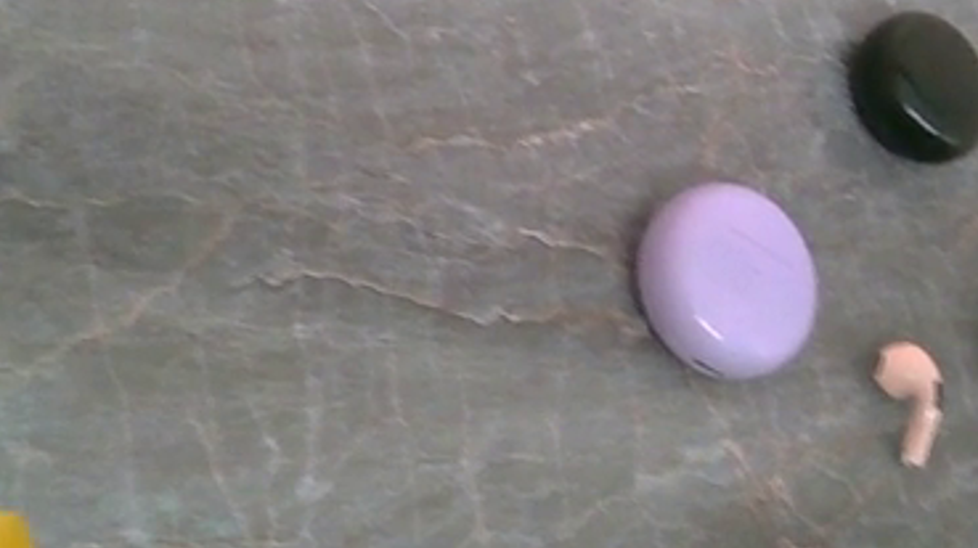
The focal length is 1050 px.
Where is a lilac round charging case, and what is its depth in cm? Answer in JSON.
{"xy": [724, 276], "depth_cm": 25.2}
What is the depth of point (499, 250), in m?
0.248
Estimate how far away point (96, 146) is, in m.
0.211
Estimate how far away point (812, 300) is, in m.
0.265
